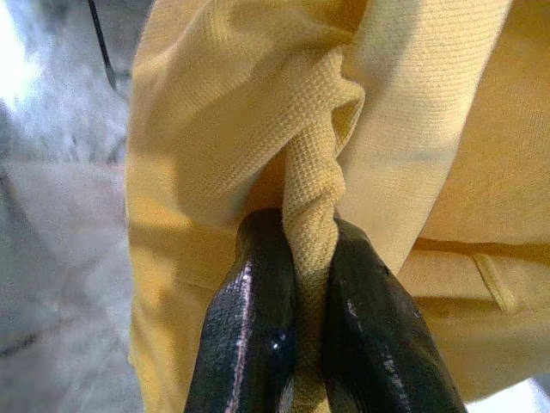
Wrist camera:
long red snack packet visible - 0.
farther one between the spot at (x=77, y=125) and the yellow shirt at (x=314, y=207) - The spot at (x=77, y=125).
